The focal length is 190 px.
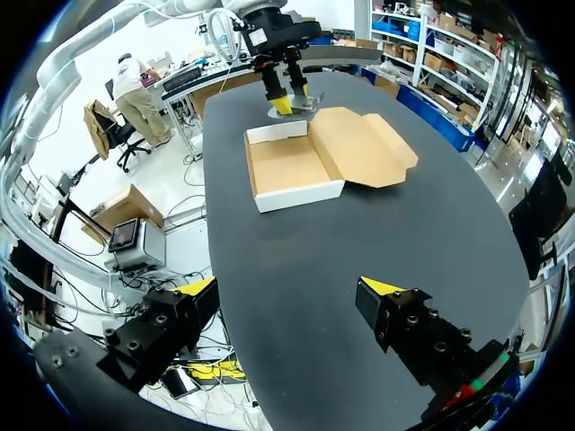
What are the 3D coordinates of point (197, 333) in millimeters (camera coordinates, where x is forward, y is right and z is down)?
(72, -45, 58)

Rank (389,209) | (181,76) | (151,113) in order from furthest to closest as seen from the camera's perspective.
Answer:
(151,113) → (181,76) → (389,209)

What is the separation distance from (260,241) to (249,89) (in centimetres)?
67.2

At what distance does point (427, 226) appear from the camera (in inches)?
10.62

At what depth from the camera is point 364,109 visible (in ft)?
1.609

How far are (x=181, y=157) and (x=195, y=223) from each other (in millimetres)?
975

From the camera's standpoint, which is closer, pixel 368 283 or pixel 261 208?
pixel 368 283

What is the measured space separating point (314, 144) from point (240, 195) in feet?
0.622

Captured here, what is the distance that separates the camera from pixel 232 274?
256 mm

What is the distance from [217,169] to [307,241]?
24.8cm

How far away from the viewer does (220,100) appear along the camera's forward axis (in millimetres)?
605

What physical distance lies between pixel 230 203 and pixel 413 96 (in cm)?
269.4

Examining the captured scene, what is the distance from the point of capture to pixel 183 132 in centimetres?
131.7

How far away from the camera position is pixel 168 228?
1.171m

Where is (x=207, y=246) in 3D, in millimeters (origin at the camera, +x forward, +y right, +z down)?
(1033, -487, 179)

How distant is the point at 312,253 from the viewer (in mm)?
266

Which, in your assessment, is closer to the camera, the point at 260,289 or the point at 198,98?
the point at 260,289

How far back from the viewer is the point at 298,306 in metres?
0.227

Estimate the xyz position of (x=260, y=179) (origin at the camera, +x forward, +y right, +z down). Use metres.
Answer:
(0.347, -0.054, -0.069)

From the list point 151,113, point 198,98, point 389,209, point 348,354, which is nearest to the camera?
point 348,354

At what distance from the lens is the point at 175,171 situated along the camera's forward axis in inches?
61.53

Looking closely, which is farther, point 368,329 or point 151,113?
point 151,113

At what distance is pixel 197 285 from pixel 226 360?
96.7 centimetres
